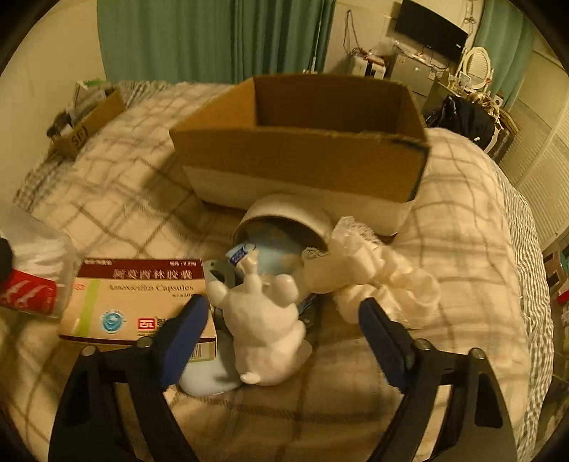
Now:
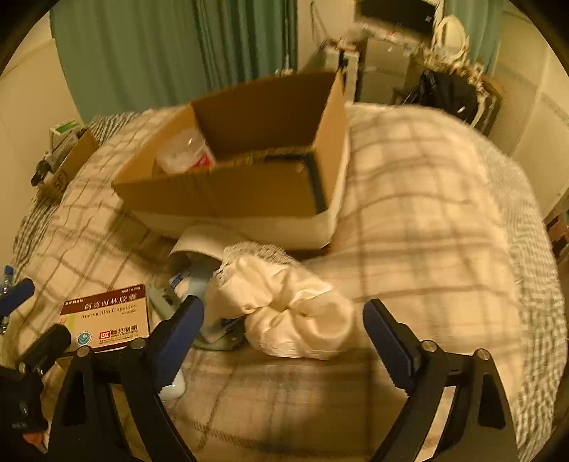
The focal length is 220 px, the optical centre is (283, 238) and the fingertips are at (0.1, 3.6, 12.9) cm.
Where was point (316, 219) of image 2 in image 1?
[402, 207]
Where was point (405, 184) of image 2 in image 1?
[450, 194]
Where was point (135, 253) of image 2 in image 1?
[175, 216]
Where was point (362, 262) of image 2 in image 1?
[421, 253]
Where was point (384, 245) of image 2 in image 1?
[438, 241]
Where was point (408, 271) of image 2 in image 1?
[453, 266]
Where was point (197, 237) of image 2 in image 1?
[283, 204]
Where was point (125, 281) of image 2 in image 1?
[160, 246]
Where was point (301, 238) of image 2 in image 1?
[383, 222]
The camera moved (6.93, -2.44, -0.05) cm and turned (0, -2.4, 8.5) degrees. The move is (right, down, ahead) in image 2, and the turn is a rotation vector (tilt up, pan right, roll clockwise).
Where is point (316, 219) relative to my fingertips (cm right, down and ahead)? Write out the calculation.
Same point in image 1: (402, 207)
Lens distortion: too large to triangulate
Depth by eye ≈ 14.7 cm
Right of the camera = (x - centre x) × depth / focal length = (316 - 283) × 14.7 / 220 = 2.2 cm
Down from the camera = (y - centre y) × depth / focal length = (219 - 238) × 14.7 / 220 = -1.3 cm
From the fingertips = (right, down, depth) - fingertips = (2.2, -1.3, 14.7) - (0.1, 3.6, 12.9) = (2.1, -4.9, 1.8) cm
Between the fingers? no
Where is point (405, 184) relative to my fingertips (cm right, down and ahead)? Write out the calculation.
Same point in image 1: (450, 194)
Lens distortion: too large to triangulate
Depth by eye ≈ 18.9 cm
Right of the camera ≈ 12.1 cm
Down from the camera ≈ -5.4 cm
From the fingertips = (right, down, depth) - fingertips = (12.1, -5.4, 18.9) - (0.1, 3.6, 12.9) = (12.0, -9.0, 6.0) cm
Between the fingers? no
